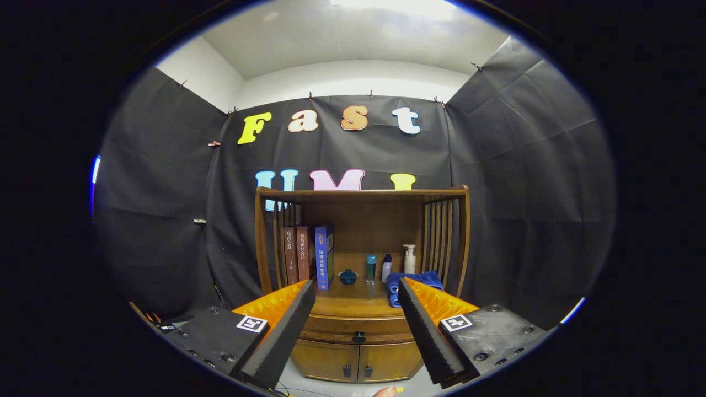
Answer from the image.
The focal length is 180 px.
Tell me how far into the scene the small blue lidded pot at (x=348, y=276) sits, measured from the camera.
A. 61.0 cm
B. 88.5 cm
A. 61.0 cm
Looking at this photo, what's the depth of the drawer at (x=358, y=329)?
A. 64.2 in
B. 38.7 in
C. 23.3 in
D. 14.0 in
D. 14.0 in
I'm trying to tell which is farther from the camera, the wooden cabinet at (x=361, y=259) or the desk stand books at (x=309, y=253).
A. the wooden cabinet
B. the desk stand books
A. the wooden cabinet
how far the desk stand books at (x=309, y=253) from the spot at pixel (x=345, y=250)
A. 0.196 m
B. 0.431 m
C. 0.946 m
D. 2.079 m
A. 0.196 m
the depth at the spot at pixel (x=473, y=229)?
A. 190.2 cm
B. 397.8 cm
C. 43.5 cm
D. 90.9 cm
D. 90.9 cm
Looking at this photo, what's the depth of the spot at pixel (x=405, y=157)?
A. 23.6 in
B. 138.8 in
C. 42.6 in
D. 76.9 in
C. 42.6 in
